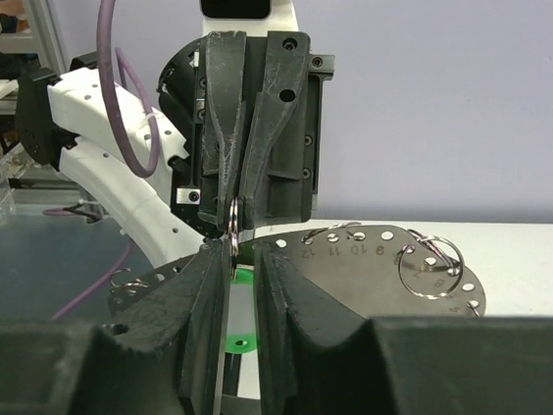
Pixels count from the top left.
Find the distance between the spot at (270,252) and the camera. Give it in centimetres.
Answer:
12.7 centimetres
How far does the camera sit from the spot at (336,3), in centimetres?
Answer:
57.6 centimetres
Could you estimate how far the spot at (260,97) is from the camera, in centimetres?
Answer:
20.2 centimetres
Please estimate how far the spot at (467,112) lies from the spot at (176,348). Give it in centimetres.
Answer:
70.0 centimetres
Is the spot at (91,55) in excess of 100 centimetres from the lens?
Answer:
No
